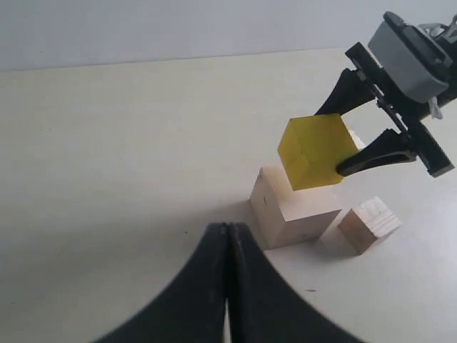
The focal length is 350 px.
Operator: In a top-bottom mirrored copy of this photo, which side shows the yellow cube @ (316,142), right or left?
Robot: right
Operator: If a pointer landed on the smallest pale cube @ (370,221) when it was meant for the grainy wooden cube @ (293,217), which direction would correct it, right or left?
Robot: left
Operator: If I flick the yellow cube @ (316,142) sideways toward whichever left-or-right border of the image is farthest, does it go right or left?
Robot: left
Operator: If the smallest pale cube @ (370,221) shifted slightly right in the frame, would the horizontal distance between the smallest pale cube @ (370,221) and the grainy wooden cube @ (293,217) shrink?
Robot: no
